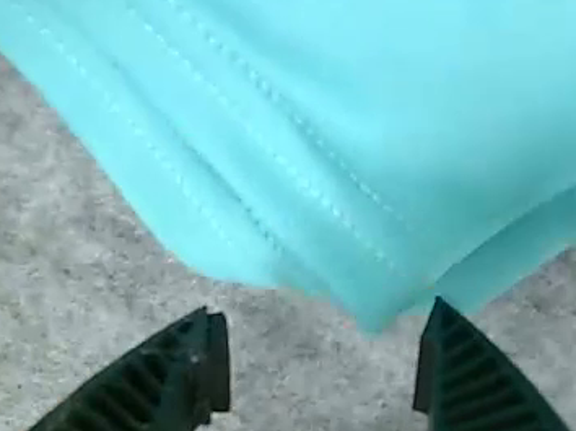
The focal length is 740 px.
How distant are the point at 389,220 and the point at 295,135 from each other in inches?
0.92

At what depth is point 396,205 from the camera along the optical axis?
134mm

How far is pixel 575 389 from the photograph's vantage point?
0.526 feet

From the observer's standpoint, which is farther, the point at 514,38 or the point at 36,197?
the point at 36,197

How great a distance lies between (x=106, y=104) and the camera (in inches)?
5.27

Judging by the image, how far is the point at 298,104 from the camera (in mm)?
128

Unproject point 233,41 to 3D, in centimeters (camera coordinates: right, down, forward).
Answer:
(-0.9, -2.9, 12.4)

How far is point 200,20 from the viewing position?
12.3 centimetres

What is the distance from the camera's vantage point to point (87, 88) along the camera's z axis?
0.133 metres

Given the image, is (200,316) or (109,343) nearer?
(200,316)

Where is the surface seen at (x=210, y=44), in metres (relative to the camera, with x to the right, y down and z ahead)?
(-0.013, -0.029, 0.125)

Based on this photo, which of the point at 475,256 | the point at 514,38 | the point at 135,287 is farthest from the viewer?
the point at 135,287

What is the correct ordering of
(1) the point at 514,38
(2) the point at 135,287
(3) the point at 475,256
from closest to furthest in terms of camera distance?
(1) the point at 514,38 → (3) the point at 475,256 → (2) the point at 135,287

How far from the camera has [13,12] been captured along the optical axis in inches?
5.00

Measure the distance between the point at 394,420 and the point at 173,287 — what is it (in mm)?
61

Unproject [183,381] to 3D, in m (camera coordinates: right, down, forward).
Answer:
(-0.016, 0.026, 0.112)

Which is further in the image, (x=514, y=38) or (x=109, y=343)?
(x=109, y=343)

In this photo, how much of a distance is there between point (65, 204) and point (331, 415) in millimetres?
79

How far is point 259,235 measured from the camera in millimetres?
140

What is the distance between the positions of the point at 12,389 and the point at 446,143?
0.416 ft

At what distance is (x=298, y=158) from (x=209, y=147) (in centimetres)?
1.7

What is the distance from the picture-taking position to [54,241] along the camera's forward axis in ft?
0.507
